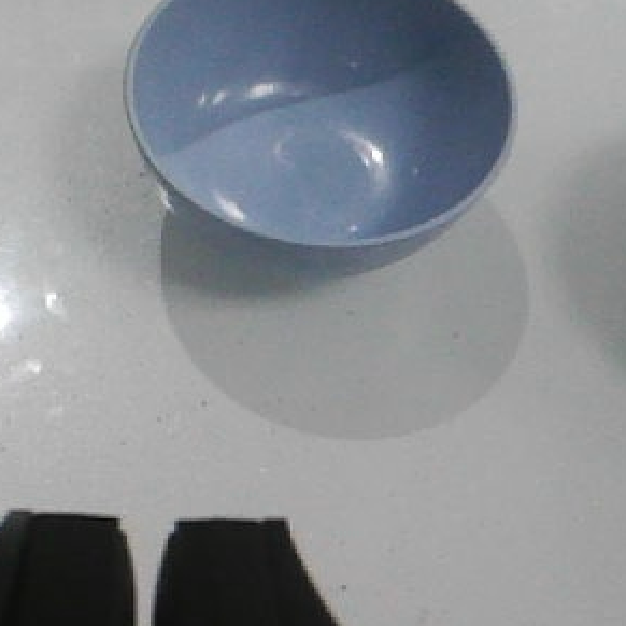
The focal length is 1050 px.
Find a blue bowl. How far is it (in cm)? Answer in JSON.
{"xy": [321, 102], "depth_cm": 42.3}
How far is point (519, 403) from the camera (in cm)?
36.9
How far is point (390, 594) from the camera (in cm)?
33.6
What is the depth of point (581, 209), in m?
0.408
